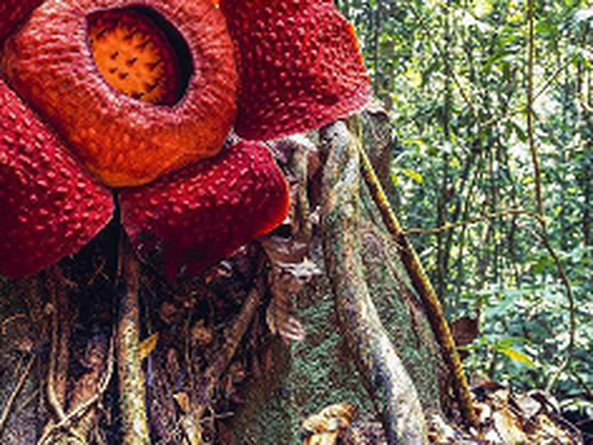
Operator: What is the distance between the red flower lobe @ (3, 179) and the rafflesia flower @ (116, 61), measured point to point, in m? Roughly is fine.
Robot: 0.2 m
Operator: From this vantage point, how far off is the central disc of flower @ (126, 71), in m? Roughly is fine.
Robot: 1.3 m
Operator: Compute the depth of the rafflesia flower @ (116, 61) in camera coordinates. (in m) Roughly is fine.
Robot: 1.3 m
